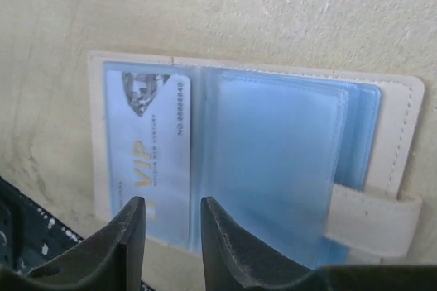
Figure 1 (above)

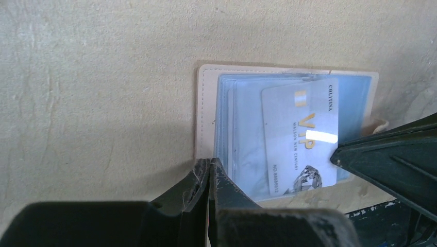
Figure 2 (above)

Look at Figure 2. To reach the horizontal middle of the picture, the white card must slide left.
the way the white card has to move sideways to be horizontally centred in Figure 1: right.
